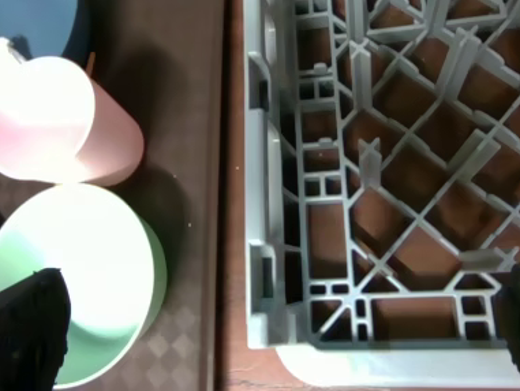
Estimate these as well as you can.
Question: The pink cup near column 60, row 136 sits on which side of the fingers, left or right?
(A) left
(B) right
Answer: (A)

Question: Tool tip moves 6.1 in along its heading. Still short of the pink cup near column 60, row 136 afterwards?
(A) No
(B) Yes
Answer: (B)

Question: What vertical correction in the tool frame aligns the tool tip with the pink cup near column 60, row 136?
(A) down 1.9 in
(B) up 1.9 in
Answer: (A)

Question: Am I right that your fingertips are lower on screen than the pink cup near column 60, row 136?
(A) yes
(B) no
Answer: (A)

